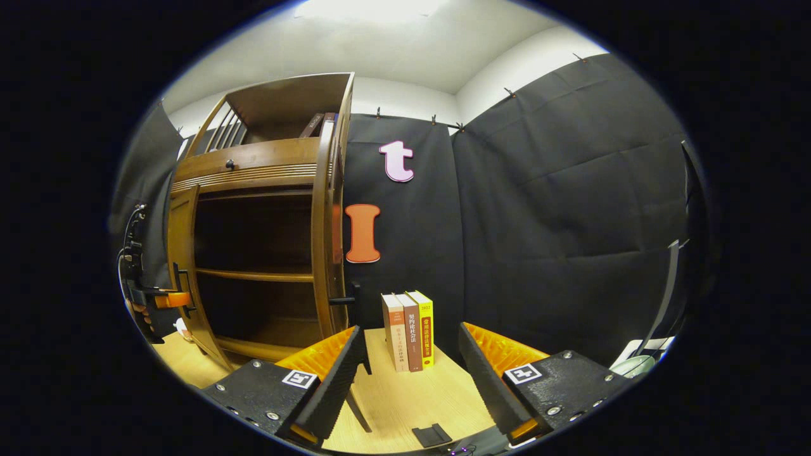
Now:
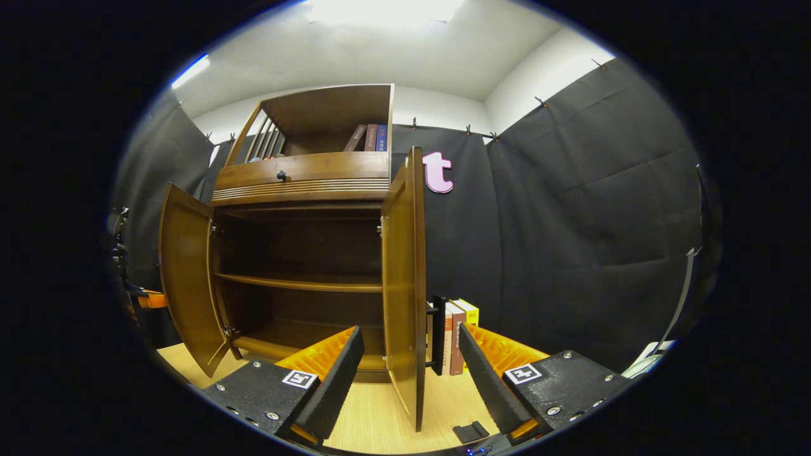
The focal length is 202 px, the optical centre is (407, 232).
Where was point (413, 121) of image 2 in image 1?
[377, 111]
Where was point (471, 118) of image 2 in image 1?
[439, 109]
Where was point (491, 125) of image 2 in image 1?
[460, 116]
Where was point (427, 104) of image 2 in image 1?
[396, 96]
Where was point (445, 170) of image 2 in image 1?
[406, 159]
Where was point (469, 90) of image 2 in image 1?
[441, 82]
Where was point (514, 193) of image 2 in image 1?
[476, 183]
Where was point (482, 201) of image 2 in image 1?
[443, 191]
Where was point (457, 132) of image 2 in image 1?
[421, 122]
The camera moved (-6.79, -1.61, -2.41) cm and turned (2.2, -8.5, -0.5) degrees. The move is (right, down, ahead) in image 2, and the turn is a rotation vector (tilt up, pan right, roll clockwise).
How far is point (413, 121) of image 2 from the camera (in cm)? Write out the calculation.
Match in image 1: (377, 111)
Lens distortion: too large to triangulate
Estimated depth ≈ 128.1 cm
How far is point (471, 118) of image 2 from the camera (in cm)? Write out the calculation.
Match in image 1: (439, 109)
Lens distortion: too large to triangulate
Estimated depth ≈ 207.5 cm
